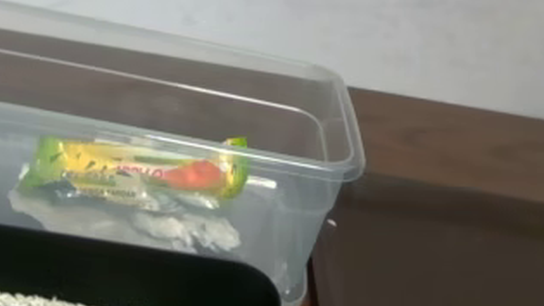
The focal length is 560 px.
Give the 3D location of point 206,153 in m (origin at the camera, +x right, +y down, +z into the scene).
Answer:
(-0.032, 0.000, 0.271)

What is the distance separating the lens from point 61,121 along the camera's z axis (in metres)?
0.259

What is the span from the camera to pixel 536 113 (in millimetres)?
687

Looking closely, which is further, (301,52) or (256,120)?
(301,52)

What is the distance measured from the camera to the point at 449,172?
52.5 cm

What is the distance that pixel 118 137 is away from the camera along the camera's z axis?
264mm

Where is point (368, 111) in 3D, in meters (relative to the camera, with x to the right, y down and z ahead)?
(0.102, -0.043, 0.597)

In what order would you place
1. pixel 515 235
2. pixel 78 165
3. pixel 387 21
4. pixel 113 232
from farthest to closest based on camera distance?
pixel 387 21
pixel 515 235
pixel 113 232
pixel 78 165

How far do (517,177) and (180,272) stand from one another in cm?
38.6

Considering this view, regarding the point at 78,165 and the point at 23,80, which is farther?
the point at 23,80

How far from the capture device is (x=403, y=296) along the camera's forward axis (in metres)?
0.363

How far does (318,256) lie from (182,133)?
0.132m

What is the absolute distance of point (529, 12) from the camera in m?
0.619

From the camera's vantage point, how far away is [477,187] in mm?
511

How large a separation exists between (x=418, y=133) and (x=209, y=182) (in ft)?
1.116

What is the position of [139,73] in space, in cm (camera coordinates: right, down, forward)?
(-9.1, -5.4, 38.3)

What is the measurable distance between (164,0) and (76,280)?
35.8cm

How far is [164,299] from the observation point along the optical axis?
296 mm

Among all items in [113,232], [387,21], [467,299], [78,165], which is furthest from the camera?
[387,21]

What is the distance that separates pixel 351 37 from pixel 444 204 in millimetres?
232

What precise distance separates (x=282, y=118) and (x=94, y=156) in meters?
0.153

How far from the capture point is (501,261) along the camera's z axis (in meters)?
0.420

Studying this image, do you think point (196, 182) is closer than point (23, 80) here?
Yes
